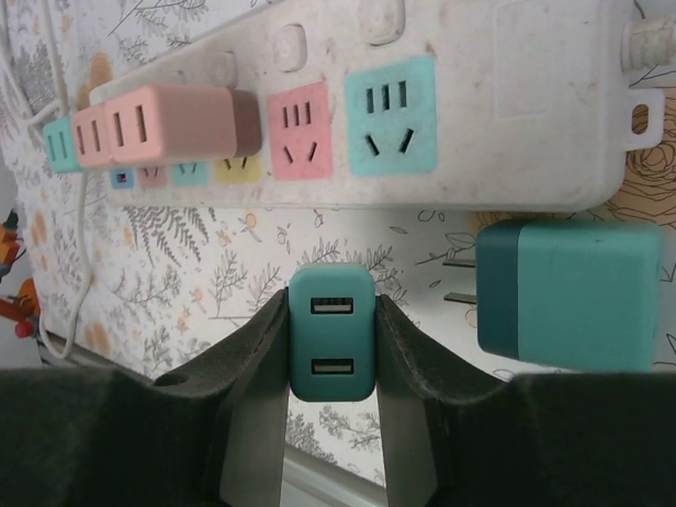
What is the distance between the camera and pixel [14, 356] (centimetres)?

From the viewpoint of this photo, pixel [14, 356] is 66 cm away.

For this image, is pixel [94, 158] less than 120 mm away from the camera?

no

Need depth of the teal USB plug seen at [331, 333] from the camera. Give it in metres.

Measured from the camera, the teal USB plug seen at [331, 333] is 0.13 m away.

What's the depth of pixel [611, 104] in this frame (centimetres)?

Seen from the camera, pixel [611, 104] lies at a depth of 10 cm.

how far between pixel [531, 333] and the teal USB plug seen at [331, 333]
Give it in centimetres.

Between pixel [531, 333] and the teal USB plug seen at [331, 333], the distance is 6 cm.

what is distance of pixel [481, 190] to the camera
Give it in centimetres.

Seen from the camera, pixel [481, 190] lies at a depth of 12 cm.

